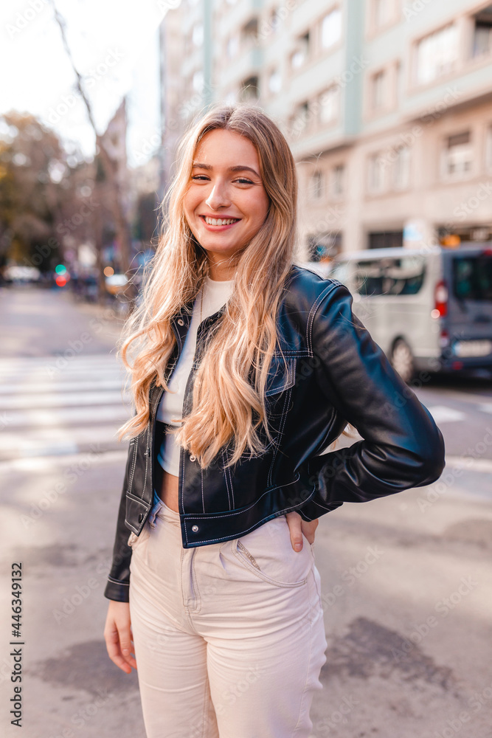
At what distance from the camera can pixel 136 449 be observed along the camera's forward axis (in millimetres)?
1570

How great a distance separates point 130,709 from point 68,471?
11.1 feet

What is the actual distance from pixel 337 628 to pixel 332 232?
1987 mm

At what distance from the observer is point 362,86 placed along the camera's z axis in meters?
23.3

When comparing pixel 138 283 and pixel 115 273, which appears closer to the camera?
pixel 138 283

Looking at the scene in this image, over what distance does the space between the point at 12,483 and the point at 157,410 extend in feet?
14.2

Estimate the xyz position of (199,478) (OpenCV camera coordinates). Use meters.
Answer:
(-0.10, 0.25, 1.38)

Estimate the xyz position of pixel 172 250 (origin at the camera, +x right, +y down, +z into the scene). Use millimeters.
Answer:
(-195, -313, 1617)

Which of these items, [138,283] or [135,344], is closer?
[135,344]

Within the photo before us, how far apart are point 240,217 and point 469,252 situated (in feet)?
28.3

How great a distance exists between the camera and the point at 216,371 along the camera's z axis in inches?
54.3

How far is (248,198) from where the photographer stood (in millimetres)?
1418

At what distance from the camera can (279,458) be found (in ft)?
4.66

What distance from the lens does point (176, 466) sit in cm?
146

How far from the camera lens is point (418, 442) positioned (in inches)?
50.9

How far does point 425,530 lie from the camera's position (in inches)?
169

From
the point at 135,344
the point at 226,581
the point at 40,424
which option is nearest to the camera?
the point at 226,581

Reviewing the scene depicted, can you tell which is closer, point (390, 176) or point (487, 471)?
point (487, 471)

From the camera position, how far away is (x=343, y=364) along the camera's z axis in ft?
4.22

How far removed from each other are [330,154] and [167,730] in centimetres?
2640

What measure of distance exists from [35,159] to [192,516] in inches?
1539

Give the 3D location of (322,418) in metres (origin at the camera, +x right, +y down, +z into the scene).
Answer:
(0.18, 0.11, 1.42)

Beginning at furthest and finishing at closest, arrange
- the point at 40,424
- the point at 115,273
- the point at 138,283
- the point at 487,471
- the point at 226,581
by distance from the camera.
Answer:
1. the point at 115,273
2. the point at 138,283
3. the point at 40,424
4. the point at 487,471
5. the point at 226,581
